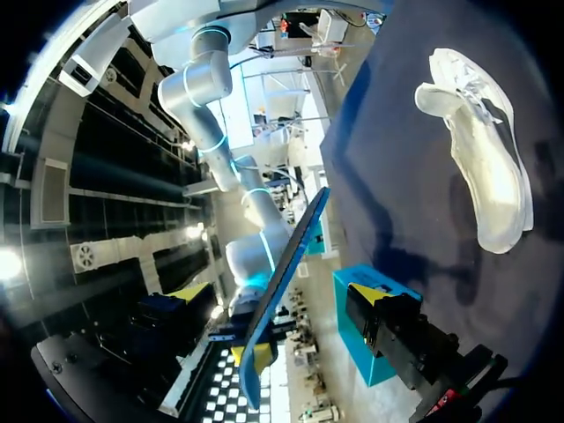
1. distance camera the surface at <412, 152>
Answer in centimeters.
About 31.9 cm
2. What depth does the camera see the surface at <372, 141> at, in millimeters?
About 476 mm
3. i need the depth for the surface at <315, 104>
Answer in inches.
About 99.4 in
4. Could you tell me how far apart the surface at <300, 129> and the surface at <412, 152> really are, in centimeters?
About 368.3 cm
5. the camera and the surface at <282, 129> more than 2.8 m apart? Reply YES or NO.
YES
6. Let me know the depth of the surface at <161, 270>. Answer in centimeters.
About 487.6 cm
